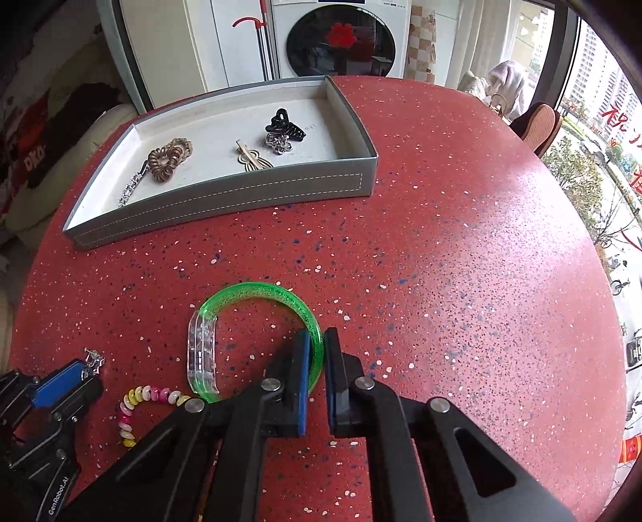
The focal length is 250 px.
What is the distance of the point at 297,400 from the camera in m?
0.07

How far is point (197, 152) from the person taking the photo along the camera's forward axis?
21.9cm

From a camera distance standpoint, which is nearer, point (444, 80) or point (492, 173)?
point (492, 173)

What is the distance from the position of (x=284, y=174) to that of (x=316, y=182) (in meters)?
0.02

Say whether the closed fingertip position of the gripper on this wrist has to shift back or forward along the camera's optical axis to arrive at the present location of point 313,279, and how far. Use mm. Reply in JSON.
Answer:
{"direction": "forward", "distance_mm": 18}

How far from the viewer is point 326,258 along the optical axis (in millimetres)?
154

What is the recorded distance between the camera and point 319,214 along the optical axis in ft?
0.56

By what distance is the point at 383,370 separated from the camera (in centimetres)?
12.1

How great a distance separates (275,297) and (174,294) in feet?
0.24

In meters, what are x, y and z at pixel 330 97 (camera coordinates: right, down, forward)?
(0.020, -0.215, 0.245)

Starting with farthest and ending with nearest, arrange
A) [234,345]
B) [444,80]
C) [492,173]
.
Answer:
[444,80] > [492,173] > [234,345]

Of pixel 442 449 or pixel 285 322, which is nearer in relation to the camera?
pixel 442 449

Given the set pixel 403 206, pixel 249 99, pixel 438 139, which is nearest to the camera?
pixel 403 206

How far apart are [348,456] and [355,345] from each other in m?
0.06

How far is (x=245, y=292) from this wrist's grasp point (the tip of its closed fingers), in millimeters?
49

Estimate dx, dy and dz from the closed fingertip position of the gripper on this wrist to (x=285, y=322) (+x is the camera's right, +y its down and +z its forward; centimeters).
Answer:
(-1.7, -1.0, 0.7)

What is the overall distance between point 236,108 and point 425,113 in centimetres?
25.5

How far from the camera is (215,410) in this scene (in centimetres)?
6.9

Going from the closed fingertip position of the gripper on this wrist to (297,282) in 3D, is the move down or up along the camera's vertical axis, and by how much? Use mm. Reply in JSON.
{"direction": "up", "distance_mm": 32}

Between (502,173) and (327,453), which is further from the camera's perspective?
(502,173)

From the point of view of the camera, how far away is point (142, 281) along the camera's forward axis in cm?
15.2

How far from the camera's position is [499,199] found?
178 mm

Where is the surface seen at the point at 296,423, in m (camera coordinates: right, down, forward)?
(-0.005, 0.045, 0.065)

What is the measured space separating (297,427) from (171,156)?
254mm

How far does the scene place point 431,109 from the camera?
26.4cm

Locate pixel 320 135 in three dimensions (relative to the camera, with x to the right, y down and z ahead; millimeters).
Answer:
(6, -137, 216)

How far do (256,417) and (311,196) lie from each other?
146 millimetres
